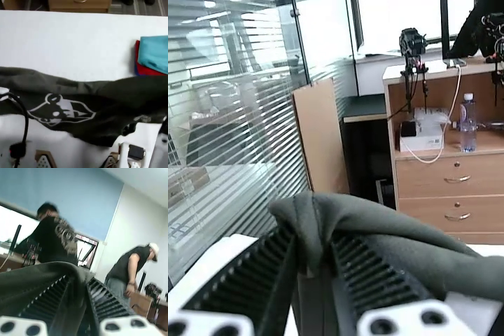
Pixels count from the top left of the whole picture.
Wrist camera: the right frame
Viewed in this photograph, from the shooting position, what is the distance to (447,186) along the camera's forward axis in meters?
1.39

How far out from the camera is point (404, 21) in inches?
86.90

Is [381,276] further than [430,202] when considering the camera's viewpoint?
No

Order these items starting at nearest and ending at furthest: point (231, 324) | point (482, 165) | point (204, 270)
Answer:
1. point (231, 324)
2. point (204, 270)
3. point (482, 165)

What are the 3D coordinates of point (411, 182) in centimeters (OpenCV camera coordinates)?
(33.2, 6.3, 142.0)

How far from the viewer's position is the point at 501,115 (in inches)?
60.25

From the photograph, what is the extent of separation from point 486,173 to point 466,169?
3.03 inches

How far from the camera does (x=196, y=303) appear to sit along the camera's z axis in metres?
0.08

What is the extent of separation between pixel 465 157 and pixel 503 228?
0.37 m

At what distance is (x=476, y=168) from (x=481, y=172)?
0.075 ft

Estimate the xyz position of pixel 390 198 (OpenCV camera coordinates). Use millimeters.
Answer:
(299, 168, 1769)

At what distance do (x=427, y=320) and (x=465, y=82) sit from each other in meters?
1.61

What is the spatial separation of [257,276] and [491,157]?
137.9 centimetres

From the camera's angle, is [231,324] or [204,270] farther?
[204,270]

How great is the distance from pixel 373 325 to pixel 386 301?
0.035 feet

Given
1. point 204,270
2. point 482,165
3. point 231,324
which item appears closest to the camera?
point 231,324

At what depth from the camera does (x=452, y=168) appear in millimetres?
1357

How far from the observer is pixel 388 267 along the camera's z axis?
95 millimetres

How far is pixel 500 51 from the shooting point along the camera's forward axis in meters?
1.24

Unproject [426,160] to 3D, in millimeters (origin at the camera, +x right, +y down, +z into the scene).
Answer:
(385, -34, 1371)

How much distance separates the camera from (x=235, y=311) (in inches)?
3.08

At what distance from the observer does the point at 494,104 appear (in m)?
1.52

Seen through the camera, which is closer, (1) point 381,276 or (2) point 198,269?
(1) point 381,276
